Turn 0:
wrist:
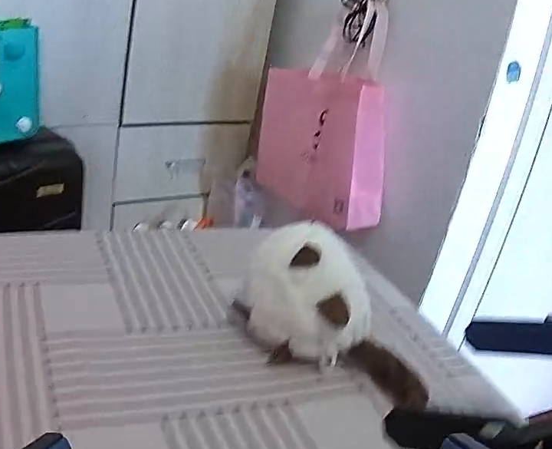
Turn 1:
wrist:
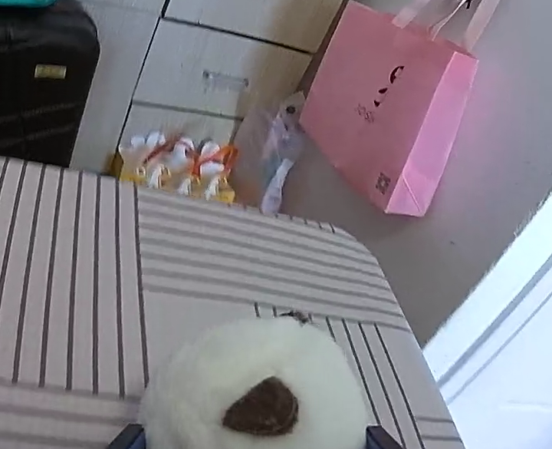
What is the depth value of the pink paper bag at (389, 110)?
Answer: Roughly 833 millimeters from the viewpoint.
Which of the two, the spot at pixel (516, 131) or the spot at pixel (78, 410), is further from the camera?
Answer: That's the spot at pixel (516, 131).
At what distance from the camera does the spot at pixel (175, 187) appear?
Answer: I'd estimate 1100 millimeters.
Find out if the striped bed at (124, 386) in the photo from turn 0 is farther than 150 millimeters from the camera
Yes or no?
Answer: yes
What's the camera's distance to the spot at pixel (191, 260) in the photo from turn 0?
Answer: Looks like 432 millimeters.
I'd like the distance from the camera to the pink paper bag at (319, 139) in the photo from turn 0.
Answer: Looks like 1064 millimeters.
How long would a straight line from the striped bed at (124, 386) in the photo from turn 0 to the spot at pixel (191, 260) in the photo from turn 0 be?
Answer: The distance is about 153 millimeters.
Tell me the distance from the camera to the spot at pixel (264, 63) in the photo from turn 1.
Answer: Somewhere near 1146 millimeters.
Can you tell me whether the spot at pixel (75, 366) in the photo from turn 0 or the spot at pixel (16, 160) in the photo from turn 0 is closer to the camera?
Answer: The spot at pixel (75, 366) in the photo from turn 0 sits closer.
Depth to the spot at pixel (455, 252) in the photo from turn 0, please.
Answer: I'd estimate 927 millimeters.
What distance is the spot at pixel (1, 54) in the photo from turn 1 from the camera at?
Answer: That's 701 millimeters.
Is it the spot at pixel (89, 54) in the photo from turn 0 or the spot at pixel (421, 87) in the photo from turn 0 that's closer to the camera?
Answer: Should be the spot at pixel (421, 87) in the photo from turn 0.
